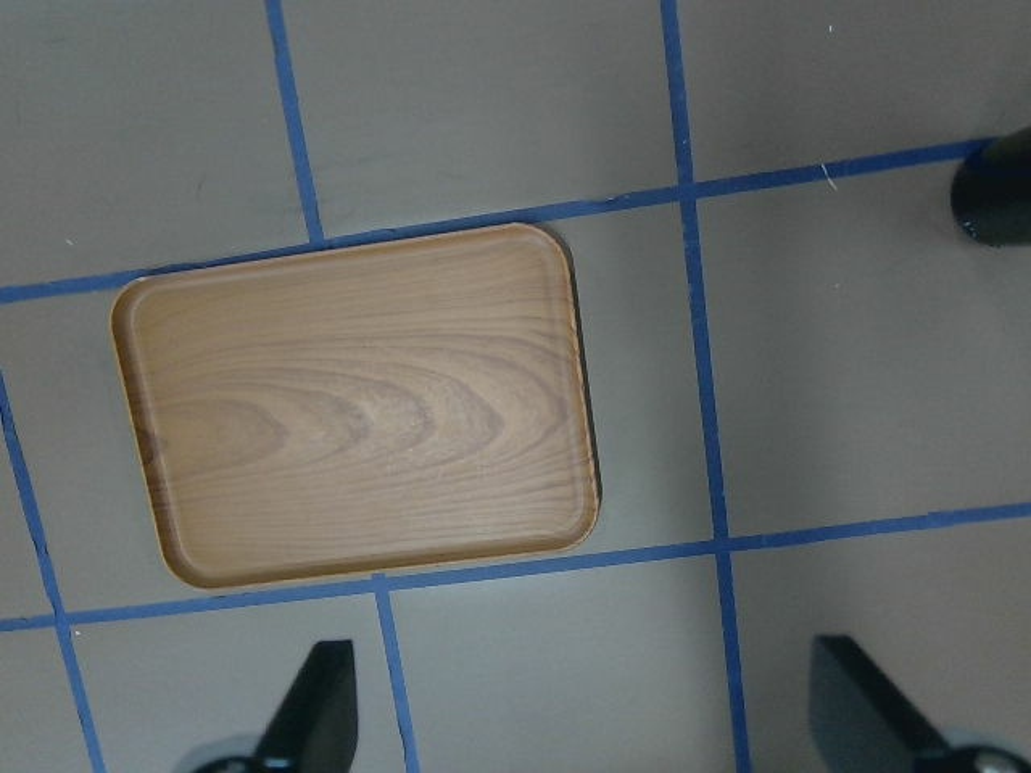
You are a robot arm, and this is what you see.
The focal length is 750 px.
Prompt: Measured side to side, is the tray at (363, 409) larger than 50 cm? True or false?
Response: False

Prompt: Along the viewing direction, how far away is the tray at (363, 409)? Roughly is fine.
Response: 51 cm

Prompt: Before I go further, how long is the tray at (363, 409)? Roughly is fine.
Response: 31 cm

